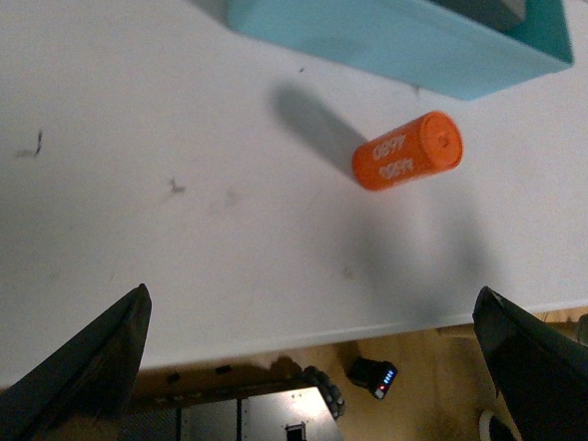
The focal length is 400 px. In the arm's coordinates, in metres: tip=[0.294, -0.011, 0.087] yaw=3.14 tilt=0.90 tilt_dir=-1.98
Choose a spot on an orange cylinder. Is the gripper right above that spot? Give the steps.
Orange cylinder: pixel (424, 147)
Where the gripper would land: (150, 308)
Gap right in the picture: about 0.161 m
Gap up in the picture: about 0.112 m
Picture right, in the arm's axes = (cos(yaw), sin(yaw)) = (cos(3.14), sin(3.14)) = (-1.000, 0.002)
Picture up, in the arm's axes = (-sin(yaw), cos(yaw)) = (-0.002, -1.000)
Move = gap right * picture right + gap up * picture up = 0.161 * (-1.000, 0.002) + 0.112 * (-0.002, -1.000) = (-0.161, -0.112) m
Target = tip + move = (0.294, -0.011) + (-0.161, -0.112) = (0.133, -0.123) m
Distance to move = sqrt((-0.161)^2 + (-0.112)^2) = 0.196 m
Lined up (within 0.02 m)? 0.196 >= 0.02, so no
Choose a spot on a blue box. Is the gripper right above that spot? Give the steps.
Blue box: pixel (331, 11)
Where the gripper would land: (150, 308)
Gap right in the picture: about 0.084 m
Gap up in the picture: about 0.196 m
Picture right, in the arm's axes = (cos(yaw), sin(yaw)) = (cos(3.14), sin(3.14)) = (-1.000, 0.002)
Picture up, in the arm's axes = (-sin(yaw), cos(yaw)) = (-0.002, -1.000)
Move = gap right * picture right + gap up * picture up = 0.084 * (-1.000, 0.002) + 0.196 * (-0.002, -1.000) = (-0.084, -0.196) m
Target = tip + move = (0.294, -0.011) + (-0.084, -0.196) = (0.210, -0.207) m
Distance to move = sqrt((-0.084)^2 + (-0.196)^2) = 0.213 m
Lined up (within 0.02 m)? 0.213 >= 0.02, so no
